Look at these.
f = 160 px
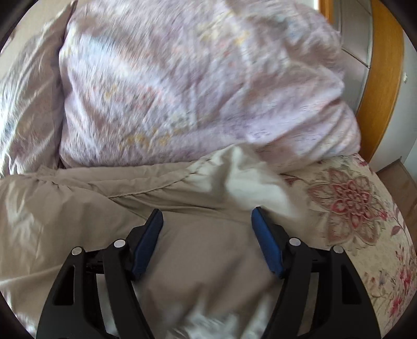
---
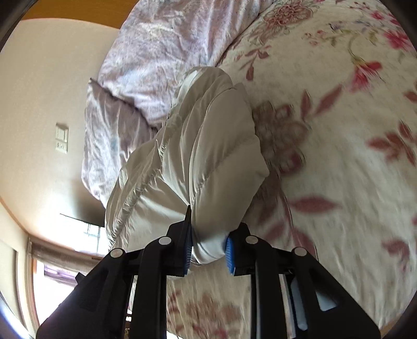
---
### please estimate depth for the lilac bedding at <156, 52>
30.1 centimetres.

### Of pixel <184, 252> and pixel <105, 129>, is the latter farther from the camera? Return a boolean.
True

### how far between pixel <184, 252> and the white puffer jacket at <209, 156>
5.6 centimetres.

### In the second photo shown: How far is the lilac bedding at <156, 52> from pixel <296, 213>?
41.9 centimetres.

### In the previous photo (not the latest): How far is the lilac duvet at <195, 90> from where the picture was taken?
14.8 centimetres.

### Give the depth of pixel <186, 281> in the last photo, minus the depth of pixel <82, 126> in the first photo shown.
3.3 centimetres.

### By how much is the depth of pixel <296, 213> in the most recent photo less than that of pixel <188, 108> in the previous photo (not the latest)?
5.0 centimetres.

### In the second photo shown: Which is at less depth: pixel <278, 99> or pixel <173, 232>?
Pixel <173, 232>.

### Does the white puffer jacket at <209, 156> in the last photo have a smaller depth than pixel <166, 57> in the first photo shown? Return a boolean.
True

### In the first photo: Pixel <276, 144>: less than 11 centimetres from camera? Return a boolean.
False

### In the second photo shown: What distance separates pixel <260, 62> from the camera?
19.2 centimetres.

